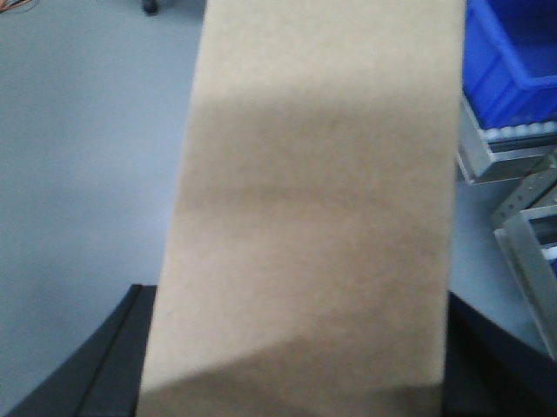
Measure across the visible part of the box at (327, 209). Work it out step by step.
True size ≈ 5.4 cm
Edge pixels: (177, 200), (452, 217)
Size in the image = sqrt((452 - 177)^2 + (217 - 200)^2) = 276 px
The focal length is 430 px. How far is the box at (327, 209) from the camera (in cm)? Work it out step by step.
Depth = focal length * true size / size in the image = 430 * 5.4 / 276 = 8.4 cm
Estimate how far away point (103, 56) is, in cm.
152.4
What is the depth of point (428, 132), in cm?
8.3
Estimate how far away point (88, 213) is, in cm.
121.4
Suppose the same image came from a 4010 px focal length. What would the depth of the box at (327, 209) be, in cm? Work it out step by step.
Depth = focal length * true size / size in the image = 4010 * 5.4 / 276 = 78.5 cm
